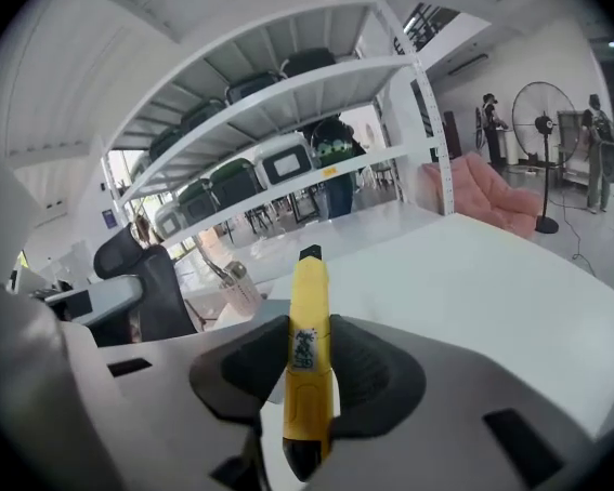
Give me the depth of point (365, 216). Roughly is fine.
Close to 127cm.
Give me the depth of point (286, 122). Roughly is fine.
Close to 101cm.
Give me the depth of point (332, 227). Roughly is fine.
Close to 127cm.
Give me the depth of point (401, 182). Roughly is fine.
Close to 124cm.
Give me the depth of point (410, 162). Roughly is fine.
Close to 107cm.
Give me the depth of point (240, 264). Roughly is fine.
Close to 43cm.
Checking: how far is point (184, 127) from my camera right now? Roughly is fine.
It's 69cm away.
